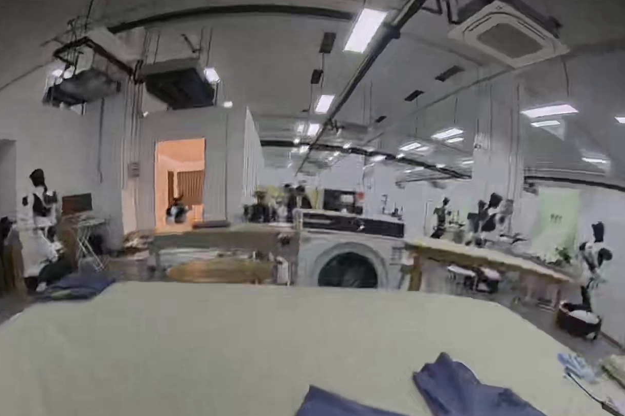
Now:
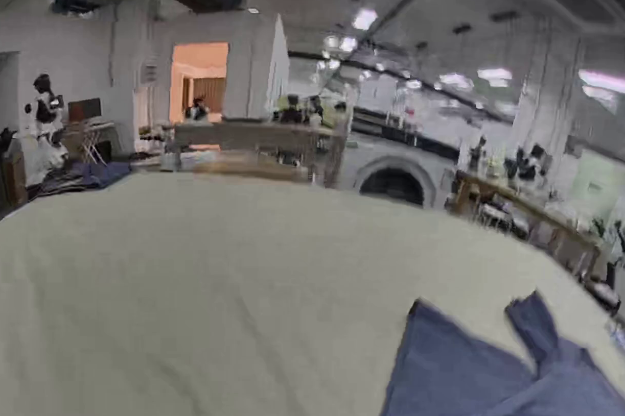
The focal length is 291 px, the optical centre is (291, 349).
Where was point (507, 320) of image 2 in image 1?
[413, 384]
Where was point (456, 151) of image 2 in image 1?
[402, 226]
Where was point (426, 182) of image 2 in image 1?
[379, 261]
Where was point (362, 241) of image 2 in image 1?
[290, 336]
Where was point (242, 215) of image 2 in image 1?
[195, 324]
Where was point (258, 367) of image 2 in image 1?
out of view
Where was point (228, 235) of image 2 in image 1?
[180, 344]
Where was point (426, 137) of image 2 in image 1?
[373, 219]
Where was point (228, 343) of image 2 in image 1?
out of view
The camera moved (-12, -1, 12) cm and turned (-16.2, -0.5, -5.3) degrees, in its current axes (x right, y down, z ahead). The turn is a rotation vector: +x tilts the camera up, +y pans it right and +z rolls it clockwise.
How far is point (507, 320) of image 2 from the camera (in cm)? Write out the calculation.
In image 1: (413, 384)
Lens distortion: too large to triangulate
Depth by eye ≈ 40.4 cm
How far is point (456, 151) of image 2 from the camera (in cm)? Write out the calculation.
In image 1: (402, 226)
Lens distortion: too large to triangulate
Depth by eye ≈ 106.6 cm
